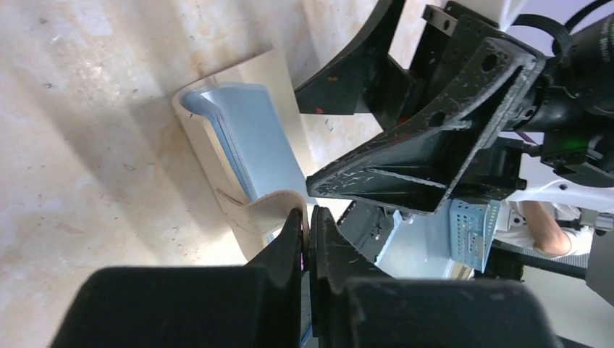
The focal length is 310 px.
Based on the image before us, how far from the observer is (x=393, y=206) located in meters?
0.192

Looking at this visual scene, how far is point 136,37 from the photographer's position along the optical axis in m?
0.159

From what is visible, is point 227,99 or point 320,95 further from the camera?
point 320,95

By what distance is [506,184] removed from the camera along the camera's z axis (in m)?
0.376

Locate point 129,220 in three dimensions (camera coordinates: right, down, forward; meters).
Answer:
(-0.099, 0.025, 0.169)

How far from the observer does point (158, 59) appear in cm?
17.0

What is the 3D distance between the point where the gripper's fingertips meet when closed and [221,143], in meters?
0.072

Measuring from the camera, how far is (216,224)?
0.216m

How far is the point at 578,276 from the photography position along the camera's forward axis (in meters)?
4.034

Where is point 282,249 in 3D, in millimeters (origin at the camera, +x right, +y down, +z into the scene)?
(-9, 23, 96)

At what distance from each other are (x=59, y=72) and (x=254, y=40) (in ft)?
0.399

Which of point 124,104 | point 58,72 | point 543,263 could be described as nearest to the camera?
point 58,72

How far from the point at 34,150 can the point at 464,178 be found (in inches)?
15.84

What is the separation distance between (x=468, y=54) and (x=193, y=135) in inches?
6.38

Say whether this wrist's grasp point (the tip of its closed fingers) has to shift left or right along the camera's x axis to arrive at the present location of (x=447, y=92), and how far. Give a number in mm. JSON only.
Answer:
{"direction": "right", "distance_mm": 68}

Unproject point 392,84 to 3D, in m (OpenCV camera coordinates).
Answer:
(0.061, -0.068, 0.238)

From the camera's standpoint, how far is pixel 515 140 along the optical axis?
1.262 feet

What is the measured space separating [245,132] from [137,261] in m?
0.101

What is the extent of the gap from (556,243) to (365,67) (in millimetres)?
1402

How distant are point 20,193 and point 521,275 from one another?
536.3cm

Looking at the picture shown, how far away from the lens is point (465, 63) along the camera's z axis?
0.574 feet

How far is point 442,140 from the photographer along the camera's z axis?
175 millimetres

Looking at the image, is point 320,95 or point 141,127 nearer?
point 141,127

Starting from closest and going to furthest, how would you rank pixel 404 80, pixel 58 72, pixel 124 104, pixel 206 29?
pixel 58 72
pixel 124 104
pixel 206 29
pixel 404 80

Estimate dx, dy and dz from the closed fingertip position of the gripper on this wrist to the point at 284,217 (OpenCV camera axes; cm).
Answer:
(-1.4, 0.2, 0.5)

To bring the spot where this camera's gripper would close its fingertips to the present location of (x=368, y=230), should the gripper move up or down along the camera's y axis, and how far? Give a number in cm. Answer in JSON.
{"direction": "down", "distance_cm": 5.5}

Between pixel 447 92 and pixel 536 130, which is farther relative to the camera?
pixel 536 130
